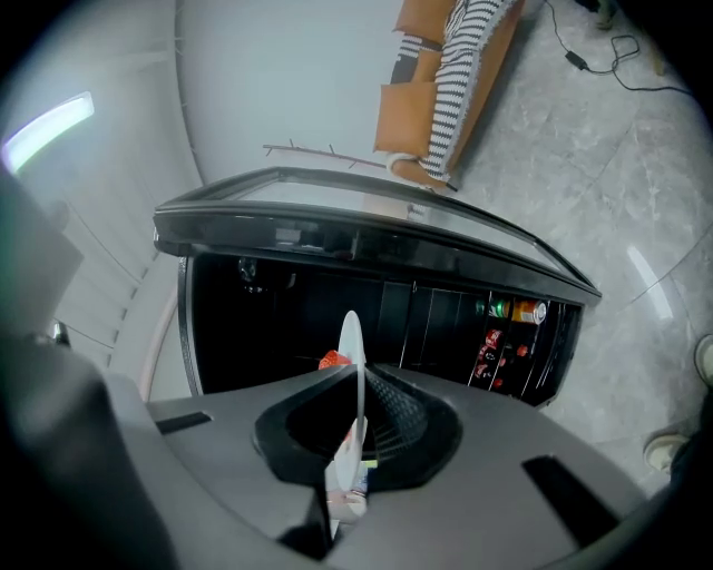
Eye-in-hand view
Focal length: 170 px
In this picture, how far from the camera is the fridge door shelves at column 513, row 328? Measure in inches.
About 15.2in
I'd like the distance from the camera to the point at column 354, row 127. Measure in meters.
About 1.150m
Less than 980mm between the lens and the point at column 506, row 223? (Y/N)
Y
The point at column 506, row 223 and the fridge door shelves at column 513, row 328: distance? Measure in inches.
About 14.2in
